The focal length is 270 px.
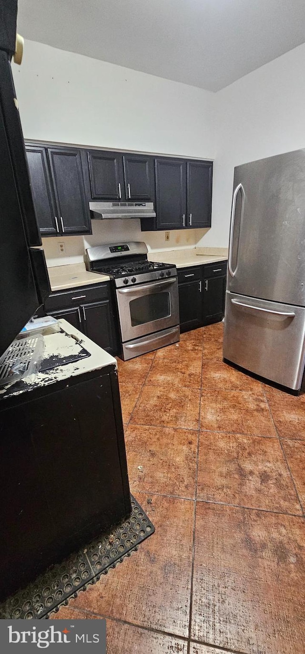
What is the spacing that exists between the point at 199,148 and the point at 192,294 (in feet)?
6.18

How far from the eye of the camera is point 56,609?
993mm

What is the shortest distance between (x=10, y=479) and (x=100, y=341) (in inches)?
75.3

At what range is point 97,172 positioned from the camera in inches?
105

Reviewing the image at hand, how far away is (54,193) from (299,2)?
7.77ft

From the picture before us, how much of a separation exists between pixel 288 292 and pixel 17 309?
1.91m

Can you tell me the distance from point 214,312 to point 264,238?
1739 millimetres

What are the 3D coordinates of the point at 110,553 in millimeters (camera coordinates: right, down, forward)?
(-184, 985, 1162)

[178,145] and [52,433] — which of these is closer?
[52,433]

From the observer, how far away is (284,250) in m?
1.94

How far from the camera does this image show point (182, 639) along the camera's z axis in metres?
0.92

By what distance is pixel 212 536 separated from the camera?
1.22 meters

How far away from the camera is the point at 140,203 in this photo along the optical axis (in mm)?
2939

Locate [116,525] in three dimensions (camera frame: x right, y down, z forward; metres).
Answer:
(-0.17, 0.94, 1.26)

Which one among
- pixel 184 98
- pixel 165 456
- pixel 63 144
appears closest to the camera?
pixel 165 456

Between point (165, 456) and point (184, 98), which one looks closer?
point (165, 456)

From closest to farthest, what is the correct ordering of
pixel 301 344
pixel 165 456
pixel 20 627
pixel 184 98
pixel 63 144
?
1. pixel 20 627
2. pixel 165 456
3. pixel 301 344
4. pixel 63 144
5. pixel 184 98

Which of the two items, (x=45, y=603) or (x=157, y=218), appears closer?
(x=45, y=603)

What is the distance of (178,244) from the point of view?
3867mm

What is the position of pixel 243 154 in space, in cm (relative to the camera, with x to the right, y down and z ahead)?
(109, -206, 320)

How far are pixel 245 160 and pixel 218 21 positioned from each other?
1.30 metres

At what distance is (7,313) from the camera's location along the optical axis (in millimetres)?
624

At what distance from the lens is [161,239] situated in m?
3.63
